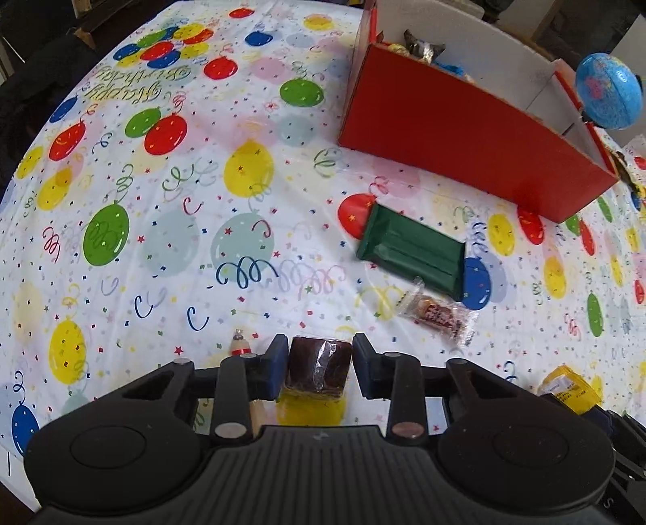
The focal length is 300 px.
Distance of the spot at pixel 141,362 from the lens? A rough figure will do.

About 7 inches

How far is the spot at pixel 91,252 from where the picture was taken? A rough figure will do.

About 7 inches

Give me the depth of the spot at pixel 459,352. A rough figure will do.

About 8 inches

